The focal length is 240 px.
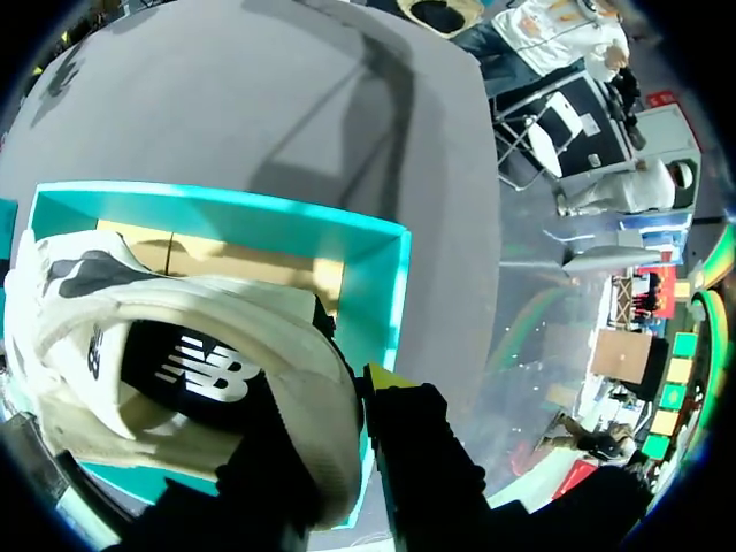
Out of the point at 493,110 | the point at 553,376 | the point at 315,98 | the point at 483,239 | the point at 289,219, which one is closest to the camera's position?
the point at 289,219

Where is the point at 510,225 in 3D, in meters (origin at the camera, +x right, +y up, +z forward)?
(1.100, 0.362, 1.522)

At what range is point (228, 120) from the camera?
0.242 meters

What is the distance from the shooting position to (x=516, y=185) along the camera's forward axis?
1.519 meters

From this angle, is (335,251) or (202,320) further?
(335,251)

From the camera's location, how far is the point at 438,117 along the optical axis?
13.92 inches

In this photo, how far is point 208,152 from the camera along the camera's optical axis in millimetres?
236

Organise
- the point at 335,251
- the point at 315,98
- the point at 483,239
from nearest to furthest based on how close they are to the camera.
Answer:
the point at 335,251
the point at 315,98
the point at 483,239

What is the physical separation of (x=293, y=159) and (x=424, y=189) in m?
0.191

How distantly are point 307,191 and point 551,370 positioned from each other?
2.869 meters

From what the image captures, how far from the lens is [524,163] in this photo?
1.637 meters

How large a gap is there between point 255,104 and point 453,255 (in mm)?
369

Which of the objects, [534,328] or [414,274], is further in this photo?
[534,328]

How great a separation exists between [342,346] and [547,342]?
246.5 centimetres

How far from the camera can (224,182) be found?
0.806 ft

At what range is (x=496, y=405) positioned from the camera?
1.526 m

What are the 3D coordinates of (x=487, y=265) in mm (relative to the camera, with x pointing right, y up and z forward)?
(219, 18, 381)

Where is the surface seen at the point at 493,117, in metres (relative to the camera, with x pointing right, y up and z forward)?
(1.053, 1.239, 1.405)

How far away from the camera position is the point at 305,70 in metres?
0.275

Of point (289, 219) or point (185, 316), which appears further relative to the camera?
point (289, 219)

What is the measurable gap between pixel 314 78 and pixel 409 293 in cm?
35.8

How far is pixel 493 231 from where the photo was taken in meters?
0.389

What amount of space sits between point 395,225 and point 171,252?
0.249m
